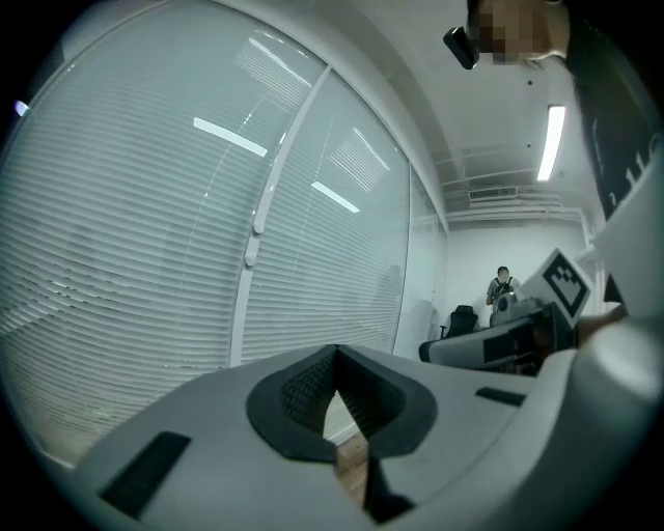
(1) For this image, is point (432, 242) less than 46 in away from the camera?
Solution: Nope
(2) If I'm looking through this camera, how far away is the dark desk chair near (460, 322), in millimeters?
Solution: 2430 mm
